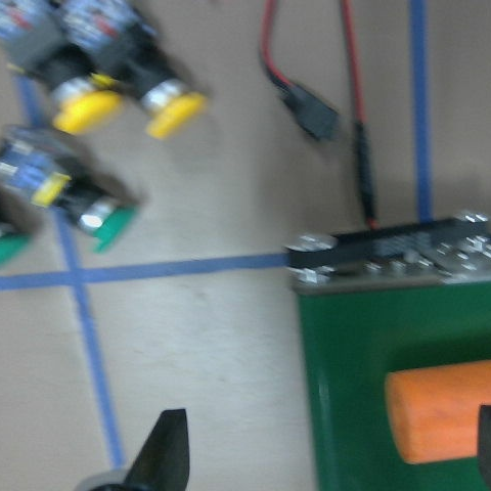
**How much approach distance remains between the fingertips and the orange cylinder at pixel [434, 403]?**
8.0 cm.

**Tell me which way, left or right, the TCP should go for the orange cylinder.**
Right.

